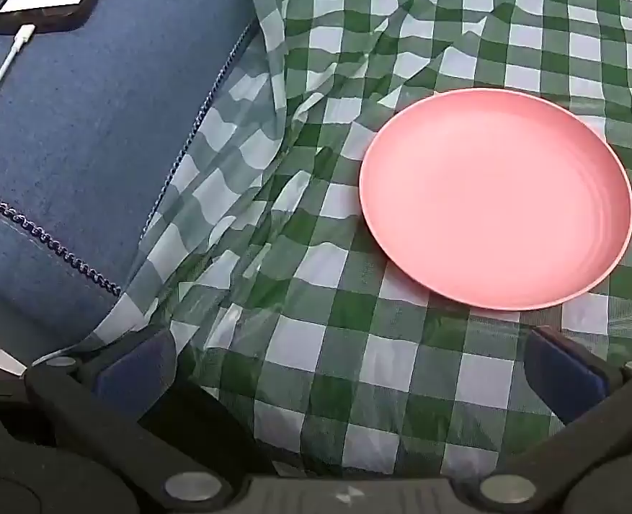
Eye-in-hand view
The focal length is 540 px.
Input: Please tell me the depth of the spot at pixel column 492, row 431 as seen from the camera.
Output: 298 mm
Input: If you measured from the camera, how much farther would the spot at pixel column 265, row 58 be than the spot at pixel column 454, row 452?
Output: 157 mm
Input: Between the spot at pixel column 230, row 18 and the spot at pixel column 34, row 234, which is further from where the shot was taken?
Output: the spot at pixel column 230, row 18
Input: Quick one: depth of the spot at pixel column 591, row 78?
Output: 435 mm
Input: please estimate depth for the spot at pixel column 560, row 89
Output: 436 mm
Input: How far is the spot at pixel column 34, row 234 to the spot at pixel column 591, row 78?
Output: 472 mm
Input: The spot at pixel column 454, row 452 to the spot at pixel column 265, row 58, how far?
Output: 357 mm
